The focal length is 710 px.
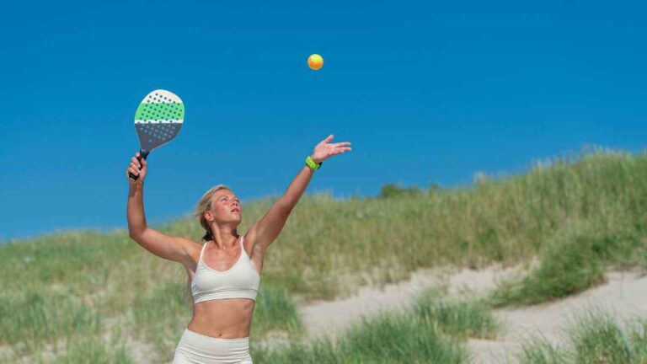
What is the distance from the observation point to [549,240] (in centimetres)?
998

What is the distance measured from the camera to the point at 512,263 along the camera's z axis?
10.5 meters

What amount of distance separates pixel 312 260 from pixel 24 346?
184 inches

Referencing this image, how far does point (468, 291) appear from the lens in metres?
9.81

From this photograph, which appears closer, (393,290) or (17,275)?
(393,290)

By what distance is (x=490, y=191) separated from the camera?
1287 cm

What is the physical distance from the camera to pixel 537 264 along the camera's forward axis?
33.4ft

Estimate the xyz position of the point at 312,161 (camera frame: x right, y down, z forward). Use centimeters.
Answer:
(-7, -13, 450)

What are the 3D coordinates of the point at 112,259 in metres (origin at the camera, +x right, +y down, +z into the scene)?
(-4.21, 1.55, 14.23)

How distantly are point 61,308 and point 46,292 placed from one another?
66.0 inches

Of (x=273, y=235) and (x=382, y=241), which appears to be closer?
(x=273, y=235)

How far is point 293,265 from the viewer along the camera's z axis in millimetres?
12008

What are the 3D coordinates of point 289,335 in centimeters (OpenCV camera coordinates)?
(-41, 185, 857)

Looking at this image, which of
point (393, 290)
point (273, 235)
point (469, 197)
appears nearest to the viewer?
point (273, 235)

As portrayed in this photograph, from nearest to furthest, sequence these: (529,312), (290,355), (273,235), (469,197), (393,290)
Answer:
(273,235) < (290,355) < (529,312) < (393,290) < (469,197)

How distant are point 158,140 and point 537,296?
6.15m

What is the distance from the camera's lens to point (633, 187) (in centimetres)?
1088

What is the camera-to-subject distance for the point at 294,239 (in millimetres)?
13133

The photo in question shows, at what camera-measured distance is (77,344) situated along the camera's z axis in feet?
26.7

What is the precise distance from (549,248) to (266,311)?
3.90 metres

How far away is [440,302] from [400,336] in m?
1.50

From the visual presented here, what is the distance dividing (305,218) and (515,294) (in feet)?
20.5

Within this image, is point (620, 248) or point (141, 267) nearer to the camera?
point (620, 248)
